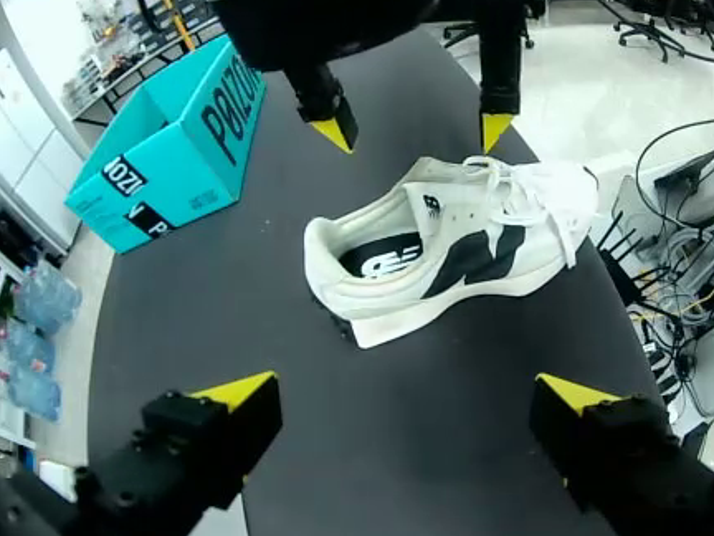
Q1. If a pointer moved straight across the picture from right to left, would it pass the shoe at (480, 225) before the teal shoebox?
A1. yes

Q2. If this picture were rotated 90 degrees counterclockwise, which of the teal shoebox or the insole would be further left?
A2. the teal shoebox

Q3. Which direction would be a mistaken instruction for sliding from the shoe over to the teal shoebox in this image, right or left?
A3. right

